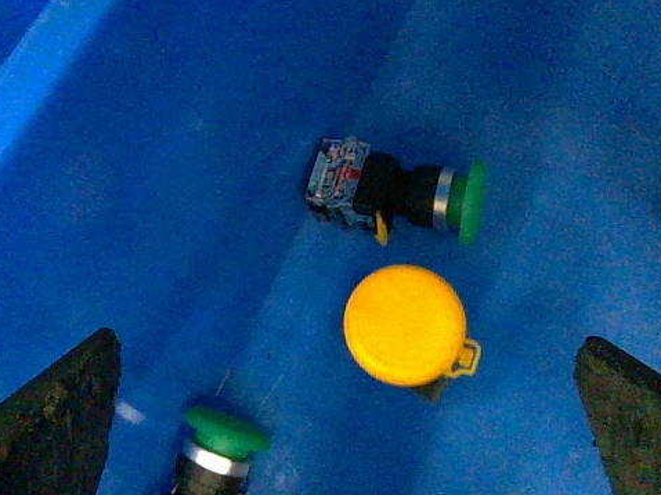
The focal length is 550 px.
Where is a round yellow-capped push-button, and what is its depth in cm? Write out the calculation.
Position in the image: (407, 324)
Edges: (343, 325), (466, 325)
Size in the image = 466 - 343 = 123 px
Actual size ≈ 4.4 cm
Distance from the camera = focal length × actual size / size in the image = 550 × 4.4 / 123 = 19.7 cm
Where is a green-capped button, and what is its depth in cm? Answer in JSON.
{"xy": [404, 187], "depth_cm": 24.7}
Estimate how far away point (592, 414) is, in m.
0.09
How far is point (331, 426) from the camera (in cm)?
24.1
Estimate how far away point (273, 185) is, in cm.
24.6
